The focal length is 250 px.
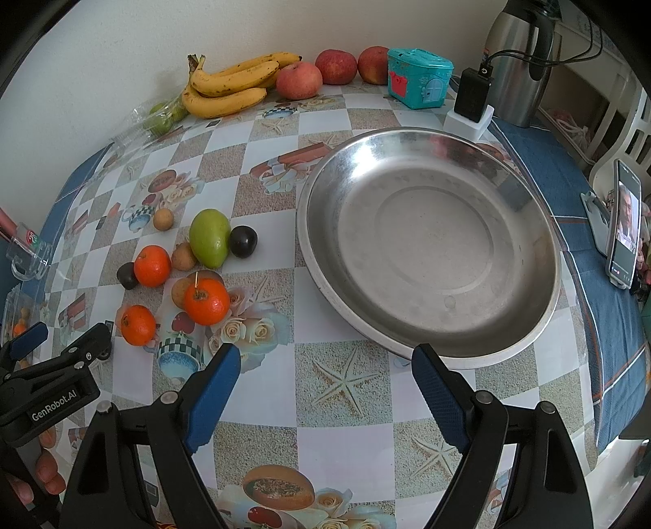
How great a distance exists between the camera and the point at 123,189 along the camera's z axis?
0.294 metres

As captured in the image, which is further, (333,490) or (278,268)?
(278,268)

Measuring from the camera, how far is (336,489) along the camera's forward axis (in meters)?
0.130

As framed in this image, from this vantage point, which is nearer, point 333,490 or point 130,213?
point 333,490

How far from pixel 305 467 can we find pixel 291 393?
58 millimetres

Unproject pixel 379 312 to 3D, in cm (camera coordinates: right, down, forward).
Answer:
(4.0, 2.4, 17.6)

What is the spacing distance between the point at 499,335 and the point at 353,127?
0.279 meters

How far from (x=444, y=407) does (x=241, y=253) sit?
7.20 inches

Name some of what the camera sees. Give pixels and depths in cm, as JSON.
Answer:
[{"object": "white block", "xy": [465, 127], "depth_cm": 23.7}]

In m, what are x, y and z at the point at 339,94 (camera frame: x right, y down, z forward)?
(0.025, -0.300, 0.322)

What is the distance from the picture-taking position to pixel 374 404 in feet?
0.509

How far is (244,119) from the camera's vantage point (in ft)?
1.014

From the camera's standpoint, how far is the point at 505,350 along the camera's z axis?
5.00 inches

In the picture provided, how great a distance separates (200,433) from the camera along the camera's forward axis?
6.4cm

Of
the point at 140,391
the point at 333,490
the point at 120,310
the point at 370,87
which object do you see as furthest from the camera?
the point at 370,87

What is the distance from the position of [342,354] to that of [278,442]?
0.081 meters

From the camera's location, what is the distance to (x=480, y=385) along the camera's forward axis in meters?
0.150

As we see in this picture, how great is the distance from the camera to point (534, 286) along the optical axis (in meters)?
0.160
